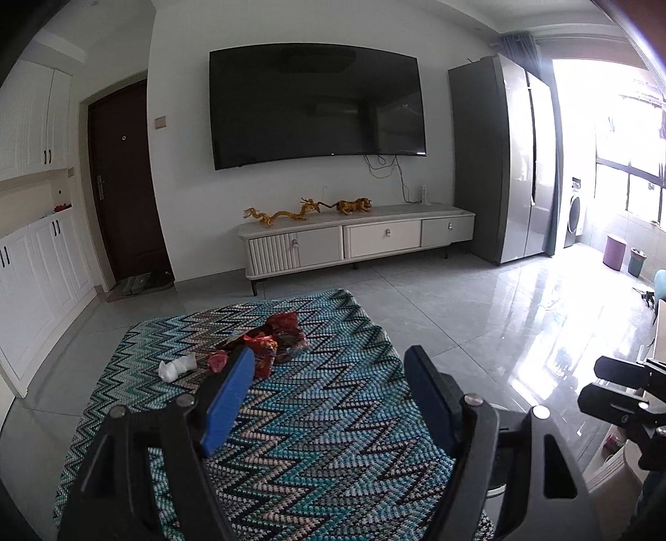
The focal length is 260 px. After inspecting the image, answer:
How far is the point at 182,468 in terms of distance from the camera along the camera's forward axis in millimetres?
43

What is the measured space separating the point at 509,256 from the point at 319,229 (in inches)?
61.89

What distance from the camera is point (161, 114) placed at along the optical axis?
3.881 ft

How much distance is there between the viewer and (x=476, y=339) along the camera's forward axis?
3.512 feet

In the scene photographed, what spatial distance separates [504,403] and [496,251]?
141.9 cm

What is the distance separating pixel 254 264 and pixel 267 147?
77.0 centimetres

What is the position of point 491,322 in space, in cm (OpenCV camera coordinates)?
(87.9, 22.8, 117.4)

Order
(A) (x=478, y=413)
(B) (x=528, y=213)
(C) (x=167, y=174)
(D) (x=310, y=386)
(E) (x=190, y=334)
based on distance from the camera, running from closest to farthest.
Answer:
(A) (x=478, y=413)
(D) (x=310, y=386)
(E) (x=190, y=334)
(C) (x=167, y=174)
(B) (x=528, y=213)

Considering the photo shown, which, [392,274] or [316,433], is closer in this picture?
[316,433]

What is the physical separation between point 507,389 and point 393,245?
1240 mm

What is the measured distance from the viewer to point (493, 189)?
5.323 ft

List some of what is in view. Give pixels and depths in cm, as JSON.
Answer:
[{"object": "crumpled white tissue", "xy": [177, 368], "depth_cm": 36.2}, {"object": "low TV cabinet", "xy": [357, 241], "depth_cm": 168.0}, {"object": "tall grey fridge", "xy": [499, 166], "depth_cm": 148.6}, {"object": "blue zigzag cloth", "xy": [316, 465], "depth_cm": 23.9}, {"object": "glossy tiled floor", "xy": [478, 316], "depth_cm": 123.2}]

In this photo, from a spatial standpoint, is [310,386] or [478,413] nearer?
[478,413]

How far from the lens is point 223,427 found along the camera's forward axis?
0.072 meters

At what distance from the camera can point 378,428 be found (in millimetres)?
280

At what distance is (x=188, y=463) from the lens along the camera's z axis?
4.6 centimetres

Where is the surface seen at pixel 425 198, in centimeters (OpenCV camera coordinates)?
(80.2, -68.1, 195.9)

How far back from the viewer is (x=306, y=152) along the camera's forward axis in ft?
5.116
